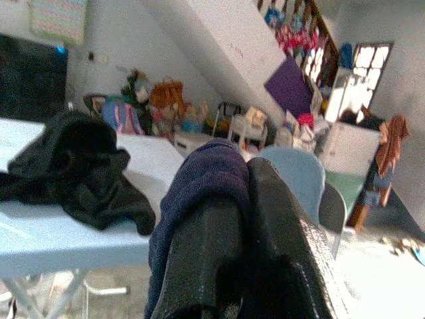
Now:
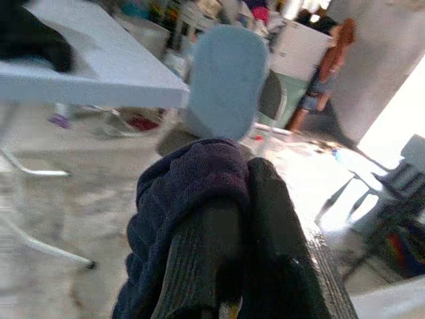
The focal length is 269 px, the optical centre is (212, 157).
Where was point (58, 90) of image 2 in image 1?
[141, 252]
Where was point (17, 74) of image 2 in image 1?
[112, 245]
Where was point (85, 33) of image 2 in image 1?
[159, 177]
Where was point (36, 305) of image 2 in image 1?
out of view
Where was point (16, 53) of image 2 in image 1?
[112, 220]
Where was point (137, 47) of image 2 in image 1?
hidden
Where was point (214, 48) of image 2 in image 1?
hidden
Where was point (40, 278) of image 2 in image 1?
out of view
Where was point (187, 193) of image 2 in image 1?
on the gripper
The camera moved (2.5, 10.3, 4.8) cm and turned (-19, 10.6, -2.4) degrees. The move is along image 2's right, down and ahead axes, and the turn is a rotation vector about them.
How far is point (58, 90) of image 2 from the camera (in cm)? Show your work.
In image 1: (141, 252)
Lens distortion: small
Without the rotation = (141, 252) rotated by (19, -10.6, 2.4) degrees = (88, 158)
Shift in y = 158 - 90 = 68 px
Pixels from centre = 158 - 157 = 1 px
Depth = (focal length × move down - pixels from centre × move ahead) / shift = (269 × 10.3 - 1 × 4.8) / 68 = (2770.7 - 4.8) / 68 = 2765.9 / 68 = 40.7 cm
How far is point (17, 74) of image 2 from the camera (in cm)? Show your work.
In image 1: (112, 245)
Lens distortion: small
Without the rotation = (112, 245) rotated by (19, -10.6, 2.4) degrees = (55, 151)
Shift in y = 151 - 74 = 77 px
Pixels from centre = 151 - 157 = -6 px
Depth = (focal length × move down - pixels from centre × move ahead) / shift = (269 × 10.3 - (-6) × 4.8) / 77 = (2770.7 - (-28.8)) / 77 = 2799.5 / 77 = 36.4 cm
